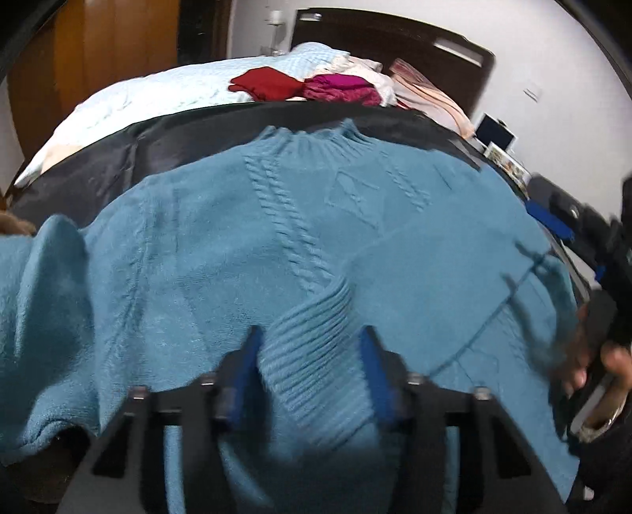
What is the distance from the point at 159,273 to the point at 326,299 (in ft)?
0.340

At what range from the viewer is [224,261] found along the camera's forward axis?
0.143m

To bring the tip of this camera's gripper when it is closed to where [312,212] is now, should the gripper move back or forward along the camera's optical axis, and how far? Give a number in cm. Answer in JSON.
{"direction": "forward", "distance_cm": 4.9}

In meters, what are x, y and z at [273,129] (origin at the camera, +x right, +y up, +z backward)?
(-0.040, 0.149, -0.226)

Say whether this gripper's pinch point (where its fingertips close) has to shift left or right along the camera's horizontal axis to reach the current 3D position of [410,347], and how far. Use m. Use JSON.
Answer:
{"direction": "right", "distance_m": 0.057}

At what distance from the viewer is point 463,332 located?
0.431 ft

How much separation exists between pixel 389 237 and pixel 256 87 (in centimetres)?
94.0

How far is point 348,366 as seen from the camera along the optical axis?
117mm

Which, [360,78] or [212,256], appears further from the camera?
[360,78]

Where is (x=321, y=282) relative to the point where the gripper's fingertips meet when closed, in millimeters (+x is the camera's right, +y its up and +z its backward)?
(7, 27, -16)

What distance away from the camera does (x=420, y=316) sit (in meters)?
0.137

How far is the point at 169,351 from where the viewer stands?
0.352 ft

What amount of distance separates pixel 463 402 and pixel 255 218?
162mm

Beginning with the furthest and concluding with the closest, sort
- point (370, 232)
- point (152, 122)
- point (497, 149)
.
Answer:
point (497, 149) > point (152, 122) > point (370, 232)

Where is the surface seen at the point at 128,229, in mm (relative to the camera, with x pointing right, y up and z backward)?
(-126, 28, -131)

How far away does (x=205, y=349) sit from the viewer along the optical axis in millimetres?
113

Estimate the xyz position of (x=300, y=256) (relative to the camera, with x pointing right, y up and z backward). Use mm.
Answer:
(-7, 8, -156)

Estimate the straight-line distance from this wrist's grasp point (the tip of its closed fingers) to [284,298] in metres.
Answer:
0.024

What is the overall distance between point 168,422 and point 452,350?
0.151 m

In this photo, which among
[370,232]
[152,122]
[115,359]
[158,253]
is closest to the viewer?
[115,359]

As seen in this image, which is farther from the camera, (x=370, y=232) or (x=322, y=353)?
(x=370, y=232)

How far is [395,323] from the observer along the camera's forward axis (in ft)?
0.439

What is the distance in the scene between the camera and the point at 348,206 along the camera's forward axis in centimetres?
19.1

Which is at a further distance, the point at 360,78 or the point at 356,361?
the point at 360,78

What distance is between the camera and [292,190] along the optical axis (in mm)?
190

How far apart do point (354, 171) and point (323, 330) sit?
164 millimetres

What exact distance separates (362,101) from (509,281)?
2.908 ft
